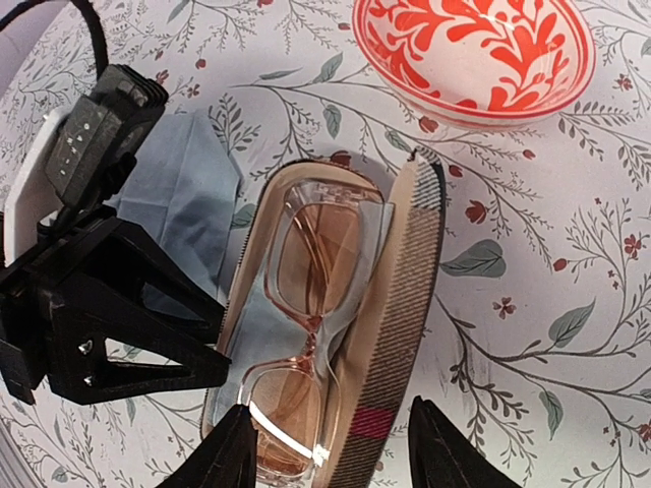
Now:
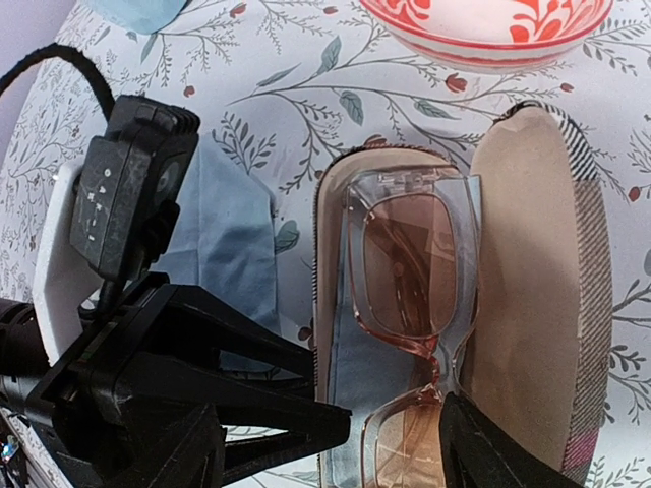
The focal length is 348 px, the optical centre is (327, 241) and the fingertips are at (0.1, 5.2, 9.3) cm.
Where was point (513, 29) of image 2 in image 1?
[494, 90]
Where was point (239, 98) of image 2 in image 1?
[241, 84]
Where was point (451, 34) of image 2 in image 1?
[436, 80]
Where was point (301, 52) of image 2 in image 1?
[306, 58]
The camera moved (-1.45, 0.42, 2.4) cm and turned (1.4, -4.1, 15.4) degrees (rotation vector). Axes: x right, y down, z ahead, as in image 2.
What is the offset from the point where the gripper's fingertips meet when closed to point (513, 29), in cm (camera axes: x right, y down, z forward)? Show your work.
In image 1: (494, 90)
Lens distortion: too large to triangulate
Depth ≈ 13.1 cm
Right of the camera ≈ 9.1 cm
Down from the camera ≈ -10.4 cm
Offset = (right, down, depth) − fingertips = (9.1, -10.4, 13.1) − (0.1, 5.2, 9.3) = (9.0, -15.6, 3.8) cm
Would the fingertips close on that exact spot? no
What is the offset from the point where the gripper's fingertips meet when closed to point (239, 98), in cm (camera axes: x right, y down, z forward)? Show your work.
In image 1: (241, 84)
Lens distortion: noticeable, but triangulation still works here
With the camera's turn undone = (241, 84) rotated by (-1.4, 4.1, -15.4) degrees = (231, 121)
Parallax in y = 121 − 98 = 23 px
Pixels from centre = 121 − 241 = -120 px
Depth = (focal length × move down − pixels from centre × move ahead) / parallax = (348 × 0.42 − (-120) × 2.4) / 23 = (146.16 − (-288)) / 23 = 434.16 / 23 = 18.9 cm
Right of the camera ≈ -5.2 cm
Down from the camera ≈ -8.5 cm
Offset = (right, down, depth) − fingertips = (-5.2, -8.5, 18.9) − (0.1, 5.2, 9.3) = (-5.3, -13.7, 9.6) cm
Would the fingertips close on that exact spot? no
